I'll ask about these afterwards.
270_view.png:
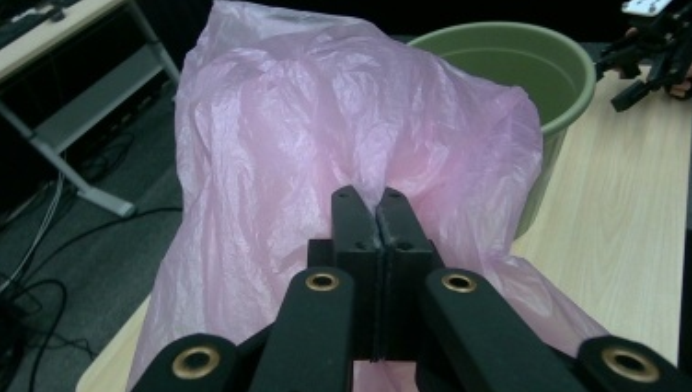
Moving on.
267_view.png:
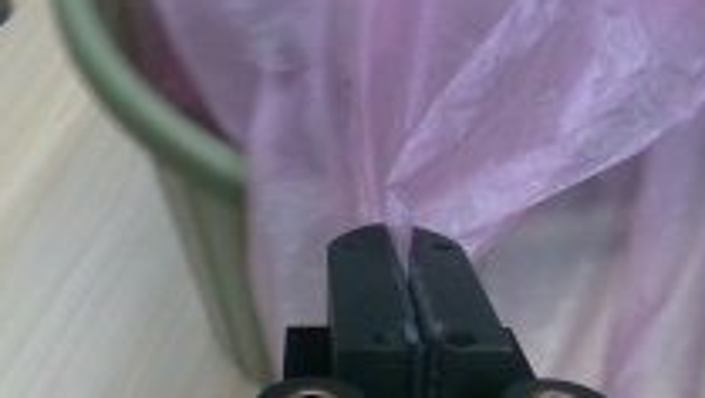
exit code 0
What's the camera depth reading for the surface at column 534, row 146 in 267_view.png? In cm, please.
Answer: 13.4
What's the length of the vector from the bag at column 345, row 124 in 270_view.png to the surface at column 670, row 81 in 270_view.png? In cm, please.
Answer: 54.4
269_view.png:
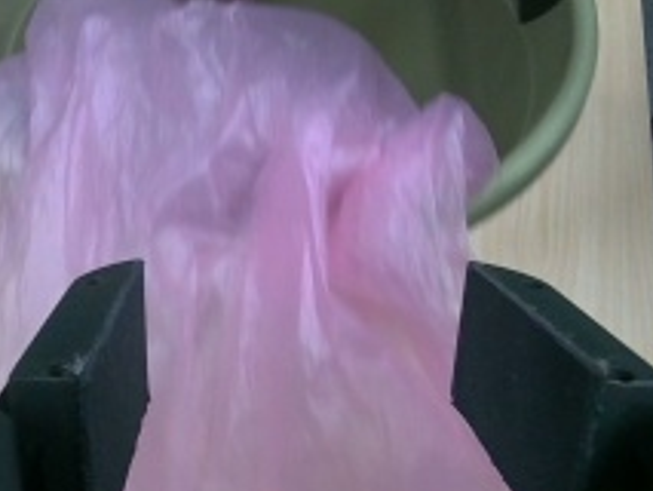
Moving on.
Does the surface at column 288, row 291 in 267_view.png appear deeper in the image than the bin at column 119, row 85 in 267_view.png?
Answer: Nope
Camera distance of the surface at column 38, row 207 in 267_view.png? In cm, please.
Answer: 37.8
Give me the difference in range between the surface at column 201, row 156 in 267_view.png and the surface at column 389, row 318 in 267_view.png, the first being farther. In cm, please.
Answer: 7.5
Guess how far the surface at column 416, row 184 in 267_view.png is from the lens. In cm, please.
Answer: 12.9
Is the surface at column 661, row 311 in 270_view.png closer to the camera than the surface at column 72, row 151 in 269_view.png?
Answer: Nope
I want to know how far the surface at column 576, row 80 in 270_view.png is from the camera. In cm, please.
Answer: 40.0
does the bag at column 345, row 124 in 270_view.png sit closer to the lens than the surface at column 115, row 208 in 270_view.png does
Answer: Yep
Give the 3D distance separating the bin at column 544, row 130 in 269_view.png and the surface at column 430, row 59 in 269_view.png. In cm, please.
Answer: 12.4
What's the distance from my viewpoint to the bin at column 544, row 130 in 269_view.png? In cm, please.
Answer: 20.3
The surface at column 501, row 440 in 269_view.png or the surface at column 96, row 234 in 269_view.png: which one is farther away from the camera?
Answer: surface at column 96, row 234 in 269_view.png
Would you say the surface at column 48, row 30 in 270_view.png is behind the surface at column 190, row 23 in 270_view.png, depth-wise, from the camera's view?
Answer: Nope
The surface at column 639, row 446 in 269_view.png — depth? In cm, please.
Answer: 7.5
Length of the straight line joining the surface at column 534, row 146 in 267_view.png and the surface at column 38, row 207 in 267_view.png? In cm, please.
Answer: 31.4
